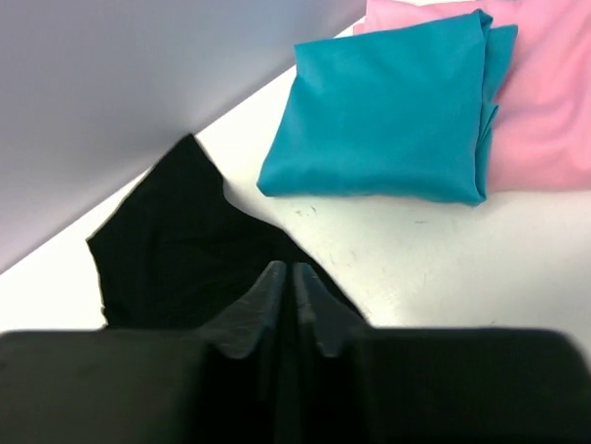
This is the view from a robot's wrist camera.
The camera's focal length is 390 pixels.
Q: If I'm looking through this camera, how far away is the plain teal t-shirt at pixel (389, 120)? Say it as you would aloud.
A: Thirty-four centimetres
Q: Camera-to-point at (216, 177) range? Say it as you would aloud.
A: Forty-four centimetres
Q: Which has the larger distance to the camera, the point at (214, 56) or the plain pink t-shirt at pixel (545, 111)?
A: The point at (214, 56)
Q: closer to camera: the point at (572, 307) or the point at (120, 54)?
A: The point at (572, 307)
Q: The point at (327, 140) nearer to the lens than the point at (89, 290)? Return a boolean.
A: True
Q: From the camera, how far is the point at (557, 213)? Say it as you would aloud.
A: Thirty-one centimetres
